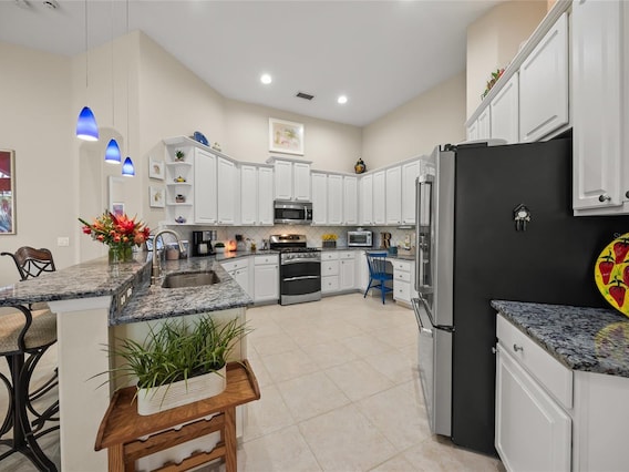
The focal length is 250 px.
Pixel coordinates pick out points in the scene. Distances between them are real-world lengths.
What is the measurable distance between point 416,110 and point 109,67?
4876 millimetres

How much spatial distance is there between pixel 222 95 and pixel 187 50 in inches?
44.2

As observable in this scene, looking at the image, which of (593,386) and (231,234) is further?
(231,234)

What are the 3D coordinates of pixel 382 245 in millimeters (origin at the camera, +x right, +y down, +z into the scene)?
(1439, 210, 5433)

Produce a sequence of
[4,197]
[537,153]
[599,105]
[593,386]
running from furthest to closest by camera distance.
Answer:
1. [4,197]
2. [537,153]
3. [599,105]
4. [593,386]

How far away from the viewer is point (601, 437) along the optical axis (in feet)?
2.91

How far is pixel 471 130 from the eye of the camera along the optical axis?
2.92m

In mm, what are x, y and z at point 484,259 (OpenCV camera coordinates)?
(967, 139, 1483)

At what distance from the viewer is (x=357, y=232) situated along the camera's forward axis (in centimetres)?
541

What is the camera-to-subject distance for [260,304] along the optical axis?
4.25 metres

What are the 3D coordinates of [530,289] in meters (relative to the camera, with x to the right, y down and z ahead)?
(1.18, 0.30, 1.44)

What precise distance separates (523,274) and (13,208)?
5.11 meters

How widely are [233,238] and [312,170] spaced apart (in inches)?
81.8

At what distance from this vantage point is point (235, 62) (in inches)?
139

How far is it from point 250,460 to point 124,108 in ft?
12.6

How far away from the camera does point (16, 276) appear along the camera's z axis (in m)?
2.87

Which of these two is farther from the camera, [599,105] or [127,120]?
[127,120]

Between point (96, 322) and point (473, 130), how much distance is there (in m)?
3.61

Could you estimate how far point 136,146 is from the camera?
2.83 meters

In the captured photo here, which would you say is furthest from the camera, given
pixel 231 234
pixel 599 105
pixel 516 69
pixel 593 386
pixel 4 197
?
pixel 231 234

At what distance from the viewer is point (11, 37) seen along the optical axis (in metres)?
2.70

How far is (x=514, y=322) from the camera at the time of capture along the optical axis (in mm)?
1229
